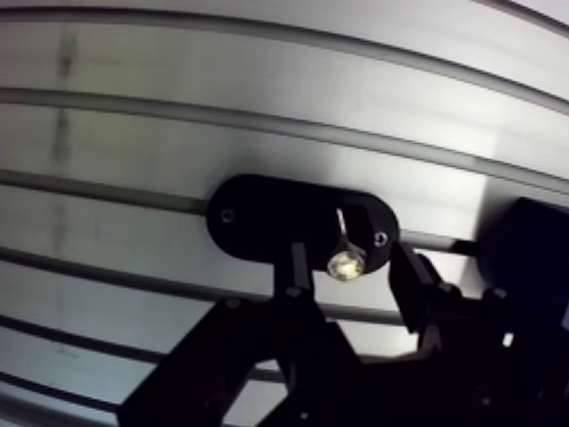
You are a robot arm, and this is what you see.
Tell me the distance from the viewpoint to the spot at (x=469, y=281). In cm, please.
25.1
What's the depth to the black oval holder at (x=260, y=216) in cm?
22.5
The spot at (x=469, y=281) is how far from the black oval holder at (x=260, y=216) in cm?
13.5
Less than 50 cm from the camera: is that where the spot at (x=186, y=208) is?
Yes.
Along the viewing direction, how far away is the spot at (x=1, y=244) in cm?
23.4
